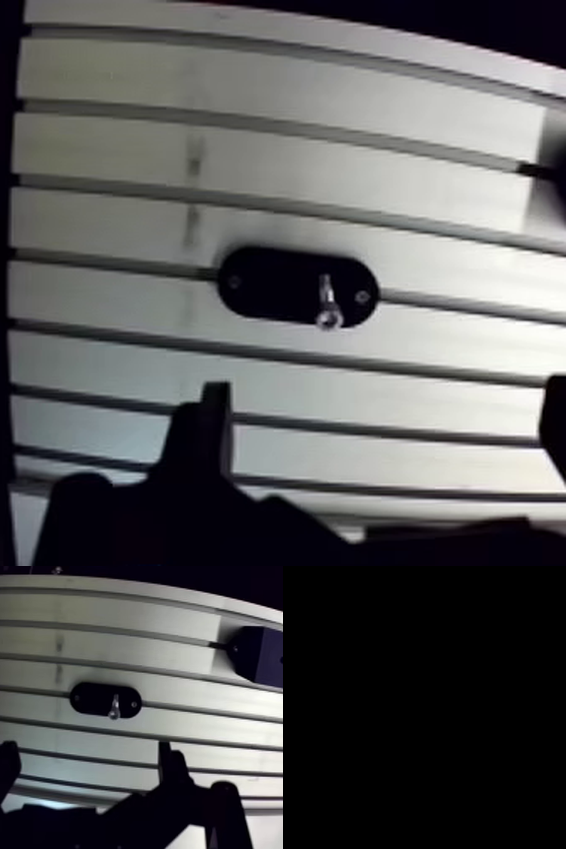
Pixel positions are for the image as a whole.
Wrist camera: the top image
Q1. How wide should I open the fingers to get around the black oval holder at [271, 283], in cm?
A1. 4.6 centimeters.

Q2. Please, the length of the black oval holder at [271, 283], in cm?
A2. 10.7 centimeters.

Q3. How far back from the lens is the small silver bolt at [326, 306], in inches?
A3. 14.8 inches.

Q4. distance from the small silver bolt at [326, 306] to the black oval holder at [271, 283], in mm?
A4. 47 millimeters.

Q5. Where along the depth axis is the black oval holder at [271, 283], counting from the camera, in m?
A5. 0.408 meters.

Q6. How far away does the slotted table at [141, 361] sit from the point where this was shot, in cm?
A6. 43.6 centimeters.

